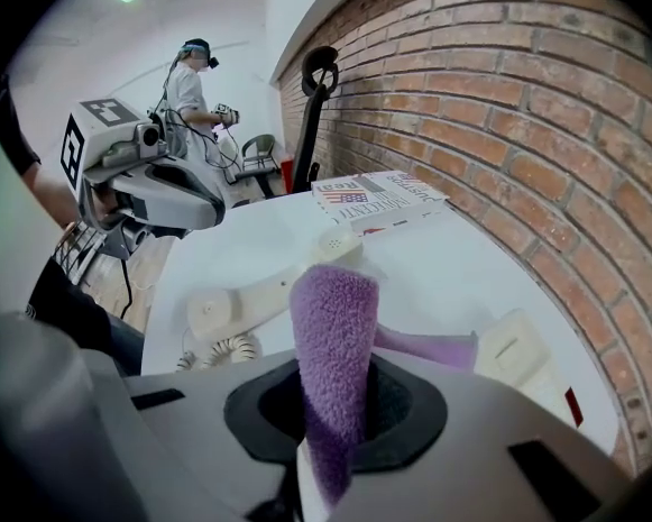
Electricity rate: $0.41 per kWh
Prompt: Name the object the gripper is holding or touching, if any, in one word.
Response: Handset

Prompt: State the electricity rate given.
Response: $0.41 per kWh

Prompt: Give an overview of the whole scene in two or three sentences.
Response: A gripper with fuzzy purple coverings reaches over a white table that holds a cream telephone handset with a coiled cord and a white box with a flag design. A brick wall runs along the right side. In the background on the left are another robotic device with black-and-white square markers and a person in white wearing a dark cap.

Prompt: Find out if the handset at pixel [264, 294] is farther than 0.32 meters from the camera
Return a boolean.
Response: False

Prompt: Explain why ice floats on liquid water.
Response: Ice floats because it is less dense than liquid water.

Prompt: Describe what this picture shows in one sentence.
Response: A wrist-level camera view shows a white table with a cream corded telephone handset, fuzzy purple-covered gripper fingers and a printed white box, next to a brick wall.

